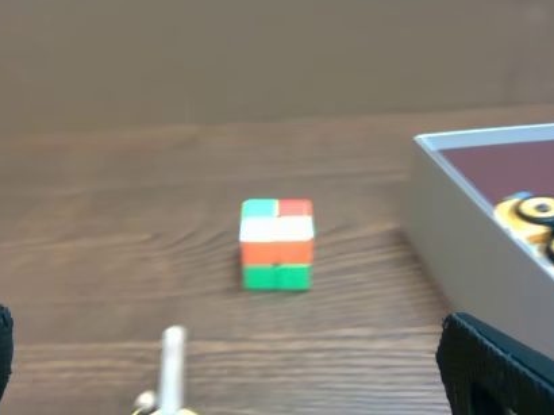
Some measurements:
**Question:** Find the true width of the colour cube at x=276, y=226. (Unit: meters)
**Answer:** roughly 0.050 meters

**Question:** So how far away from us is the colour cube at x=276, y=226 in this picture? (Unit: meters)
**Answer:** roughly 0.316 meters

